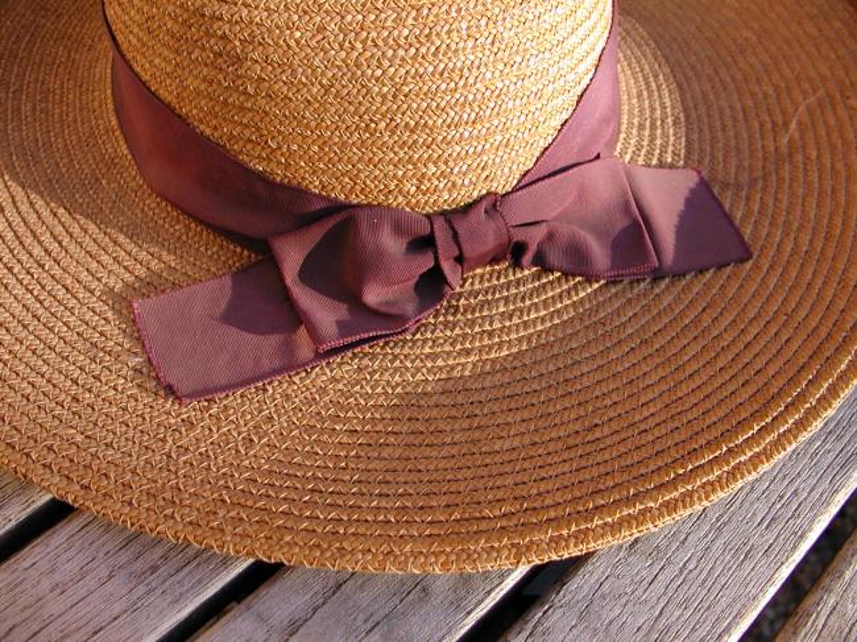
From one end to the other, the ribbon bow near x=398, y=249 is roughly 0.187 m.
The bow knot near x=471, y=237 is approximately 0.021 m in width.
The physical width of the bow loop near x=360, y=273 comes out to 0.048 m.
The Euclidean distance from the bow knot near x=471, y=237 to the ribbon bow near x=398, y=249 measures 0.023 m.
